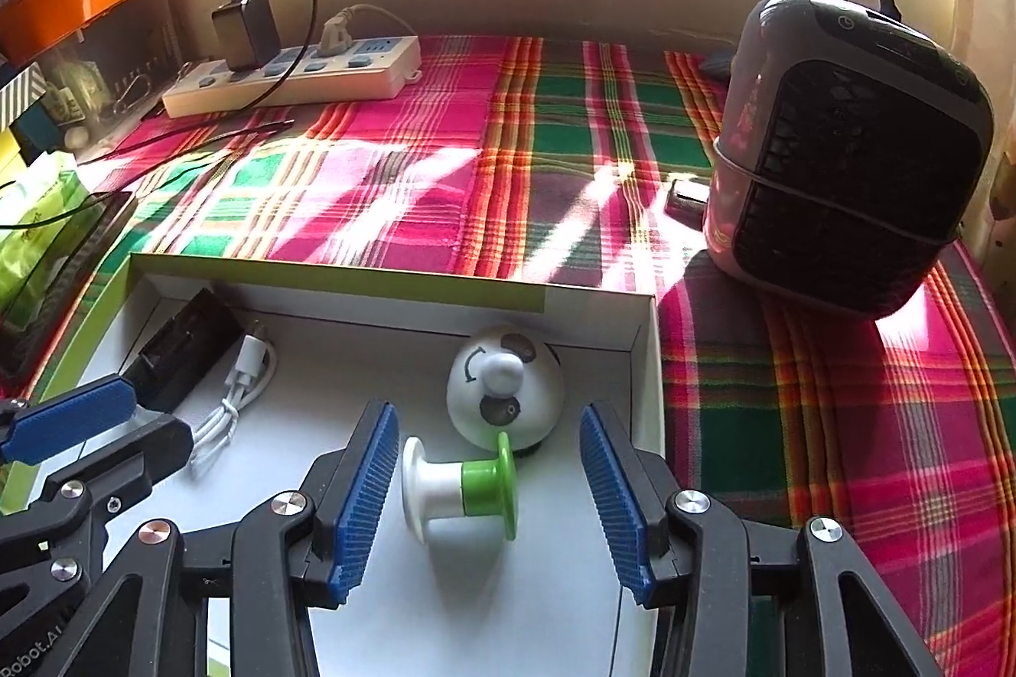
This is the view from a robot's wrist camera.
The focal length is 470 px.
To pick up the white round toy at (507, 382), how wide is it across? 4.0 centimetres
So how far away from us is the white round toy at (507, 382) in this picture? 14.7 centimetres
How far is the spool at (456, 489) away from the shallow box at (473, 645)? 5.3 centimetres
